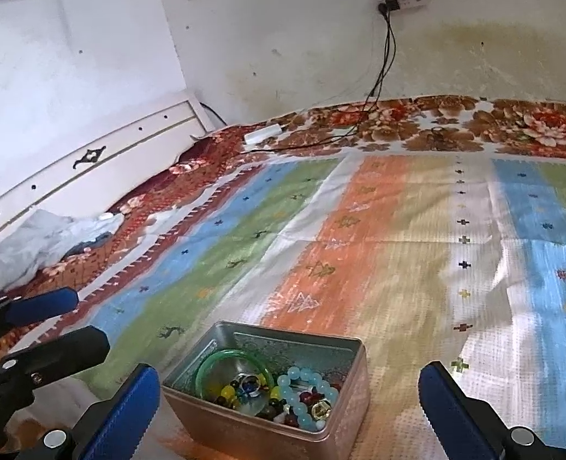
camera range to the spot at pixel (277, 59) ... 120.8 cm.
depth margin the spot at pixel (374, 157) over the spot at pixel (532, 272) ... 48.2 cm.
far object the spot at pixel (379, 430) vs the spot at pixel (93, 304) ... The spot at pixel (93, 304).
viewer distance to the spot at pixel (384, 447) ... 20.0 cm.
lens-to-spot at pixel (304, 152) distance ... 99.7 cm.
